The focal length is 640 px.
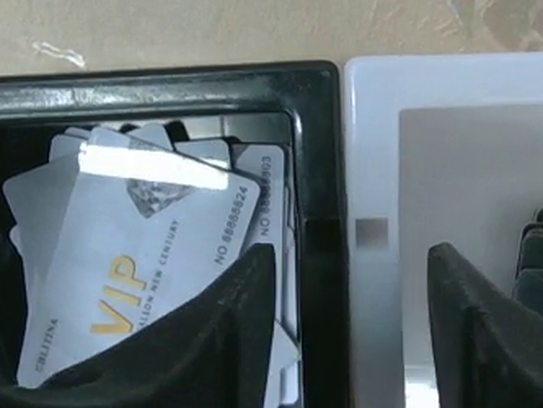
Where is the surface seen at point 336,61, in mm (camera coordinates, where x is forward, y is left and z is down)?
(200, -21, -45)

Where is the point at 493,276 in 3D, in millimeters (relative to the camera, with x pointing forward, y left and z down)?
(201, -72, 24)

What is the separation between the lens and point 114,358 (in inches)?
3.46

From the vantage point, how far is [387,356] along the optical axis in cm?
13.1

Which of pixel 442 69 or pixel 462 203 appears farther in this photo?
pixel 462 203

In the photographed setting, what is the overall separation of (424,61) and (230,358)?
66mm

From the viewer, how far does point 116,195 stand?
0.656 ft

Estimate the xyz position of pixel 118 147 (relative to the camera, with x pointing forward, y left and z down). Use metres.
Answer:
(0.198, 0.045, -0.017)

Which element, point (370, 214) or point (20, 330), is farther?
point (20, 330)

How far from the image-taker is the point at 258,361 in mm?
121

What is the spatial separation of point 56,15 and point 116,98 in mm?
99

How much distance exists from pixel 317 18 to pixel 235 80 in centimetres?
8.3

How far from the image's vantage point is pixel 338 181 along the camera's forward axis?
12.7 cm

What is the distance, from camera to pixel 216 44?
204mm

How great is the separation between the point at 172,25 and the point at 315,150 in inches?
3.92

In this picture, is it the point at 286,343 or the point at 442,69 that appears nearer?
the point at 442,69

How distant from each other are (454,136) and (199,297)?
0.12 meters

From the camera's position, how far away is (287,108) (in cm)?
12.6

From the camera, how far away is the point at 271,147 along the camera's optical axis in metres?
0.20

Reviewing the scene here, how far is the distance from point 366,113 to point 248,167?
80mm

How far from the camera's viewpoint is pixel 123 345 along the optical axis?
94 mm
